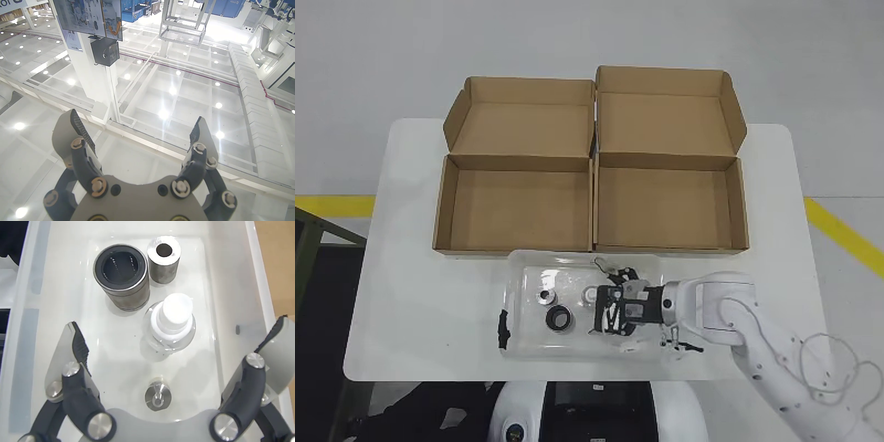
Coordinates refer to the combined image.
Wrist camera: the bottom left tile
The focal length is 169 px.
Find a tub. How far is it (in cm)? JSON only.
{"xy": [256, 251], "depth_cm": 14.1}
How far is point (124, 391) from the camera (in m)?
0.193
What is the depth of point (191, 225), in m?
0.235
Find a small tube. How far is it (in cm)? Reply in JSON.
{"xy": [164, 266], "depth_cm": 18.5}
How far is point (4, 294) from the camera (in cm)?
42.9
